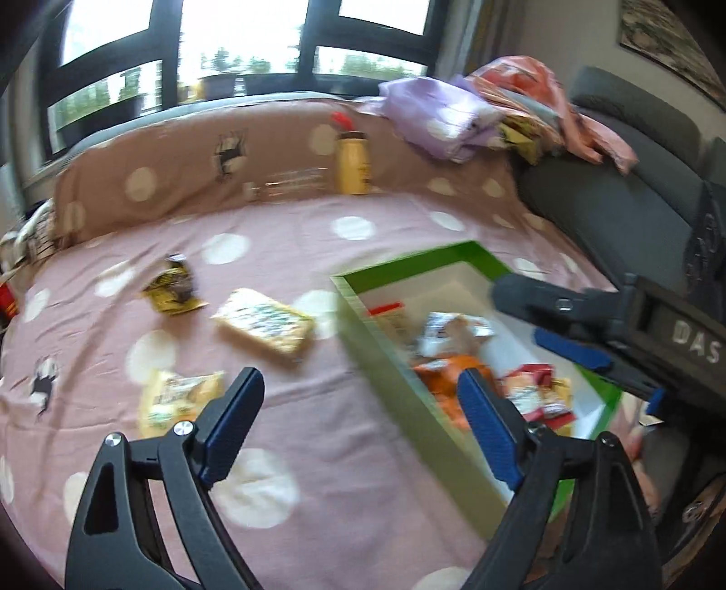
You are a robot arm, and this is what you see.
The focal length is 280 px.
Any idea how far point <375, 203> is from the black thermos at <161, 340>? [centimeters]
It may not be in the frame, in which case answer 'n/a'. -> n/a
Measure the straight-line distance from the yellow-black packet at <175, 291> to point <140, 380>. [centimeters]
It may not be in the frame, in which case answer 'n/a'. -> 10.7
Distance of point <469, 153> from camera < 32 centimetres? Answer yes or no. -> No.
Does point <193, 131> lie farther from the camera than point <417, 112>? Answer yes or no. -> No.
how far apart the green-rimmed white box at <383, 341> and point <378, 392>
[centimeters]
It may not be in the frame, in which case answer 'n/a'. -> 6.5
